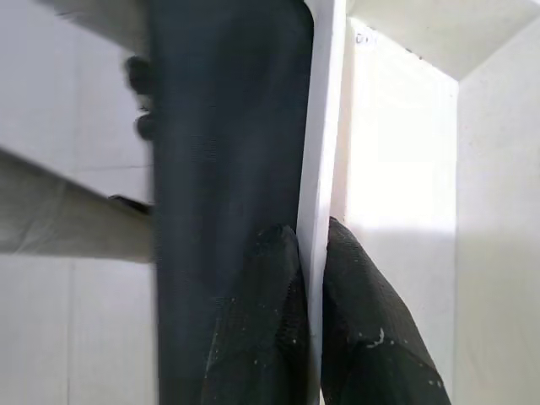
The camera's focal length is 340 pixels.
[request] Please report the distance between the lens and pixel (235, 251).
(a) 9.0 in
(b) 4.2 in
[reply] (b) 4.2 in
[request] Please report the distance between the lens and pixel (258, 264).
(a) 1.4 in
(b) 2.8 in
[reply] (b) 2.8 in
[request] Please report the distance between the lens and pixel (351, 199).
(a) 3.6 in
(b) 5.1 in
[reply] (b) 5.1 in
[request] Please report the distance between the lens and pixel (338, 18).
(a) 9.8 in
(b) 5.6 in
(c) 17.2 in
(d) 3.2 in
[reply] (d) 3.2 in
